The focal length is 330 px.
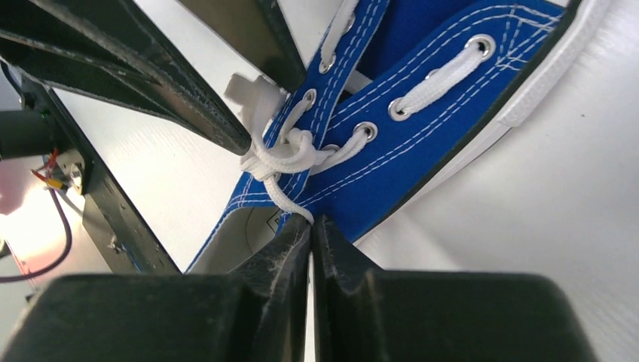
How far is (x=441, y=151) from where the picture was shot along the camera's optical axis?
13.3cm

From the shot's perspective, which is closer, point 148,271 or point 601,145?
point 601,145

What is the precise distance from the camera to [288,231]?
0.119 meters

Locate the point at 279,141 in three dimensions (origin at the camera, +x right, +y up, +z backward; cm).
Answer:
(-1.6, 1.6, -13.6)

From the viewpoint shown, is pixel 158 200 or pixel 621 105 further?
pixel 158 200

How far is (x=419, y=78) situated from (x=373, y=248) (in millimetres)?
110

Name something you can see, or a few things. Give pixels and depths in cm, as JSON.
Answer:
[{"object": "knot", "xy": [290, 154], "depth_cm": 12.6}]

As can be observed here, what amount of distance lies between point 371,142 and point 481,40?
2.03 inches

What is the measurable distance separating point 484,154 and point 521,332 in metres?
0.136

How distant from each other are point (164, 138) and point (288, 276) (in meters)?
0.268

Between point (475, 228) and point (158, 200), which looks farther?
point (158, 200)

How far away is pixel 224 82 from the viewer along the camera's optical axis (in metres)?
0.239

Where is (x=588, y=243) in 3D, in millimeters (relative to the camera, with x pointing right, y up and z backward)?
(114, -27, -135)

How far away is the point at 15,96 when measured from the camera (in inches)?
19.33

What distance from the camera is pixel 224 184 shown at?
264 millimetres

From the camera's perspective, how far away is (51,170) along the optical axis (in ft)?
1.494

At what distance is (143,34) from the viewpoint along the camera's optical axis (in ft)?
0.273

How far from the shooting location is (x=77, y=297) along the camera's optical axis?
0.032 metres
